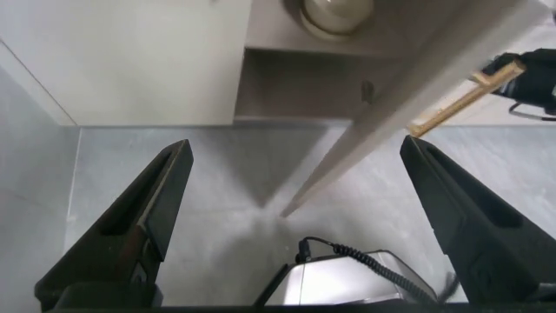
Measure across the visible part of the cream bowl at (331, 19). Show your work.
True size ~ 13.2 cm
Edge pixels: (301, 19), (366, 19)
Size in pixels = 366 - 301 = 65 px
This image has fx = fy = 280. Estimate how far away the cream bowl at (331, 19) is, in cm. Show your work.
Distance = focal length * true size / size in pixels = 280 * 13.2 / 65 = 56.9 cm
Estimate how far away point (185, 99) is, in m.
0.67
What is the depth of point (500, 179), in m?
1.15
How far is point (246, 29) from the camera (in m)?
0.49
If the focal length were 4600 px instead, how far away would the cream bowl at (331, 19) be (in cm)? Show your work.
Distance = focal length * true size / size in pixels = 4600 * 13.2 / 65 = 934.2 cm
